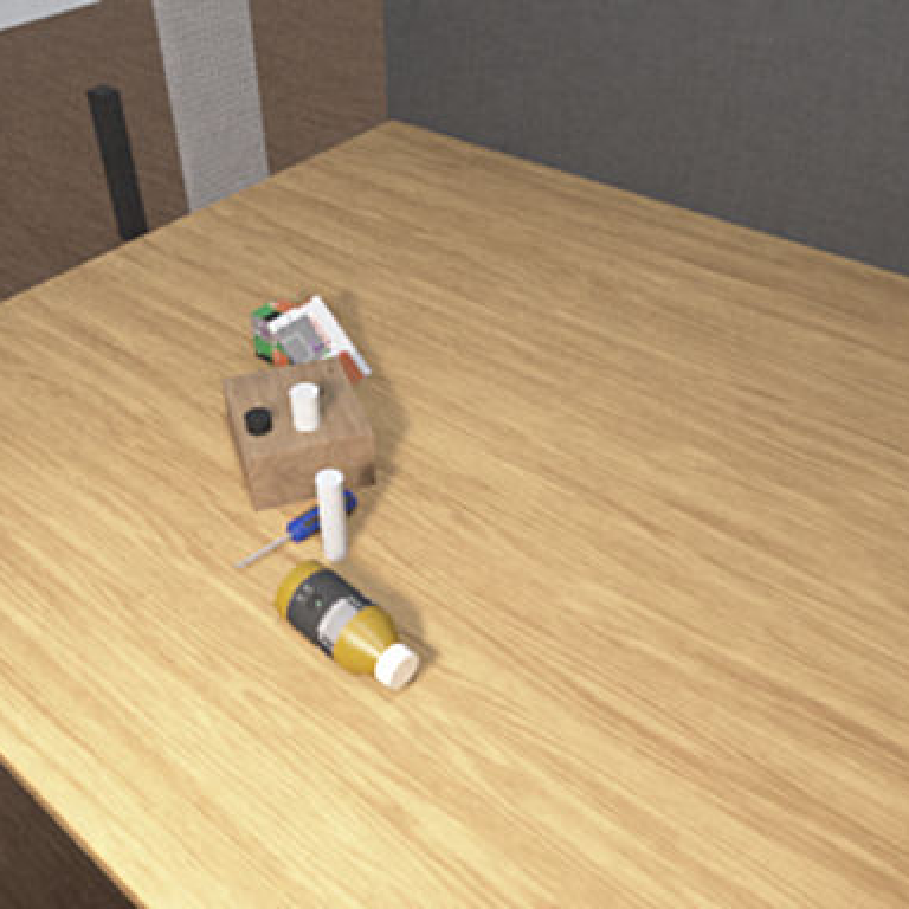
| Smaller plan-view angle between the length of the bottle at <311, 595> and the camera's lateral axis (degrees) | 43 |
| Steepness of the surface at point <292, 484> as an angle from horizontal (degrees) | 90 |
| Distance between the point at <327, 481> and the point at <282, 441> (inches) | 3.6 |
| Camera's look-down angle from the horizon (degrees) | 40 |
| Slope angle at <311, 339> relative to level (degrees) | 41 |
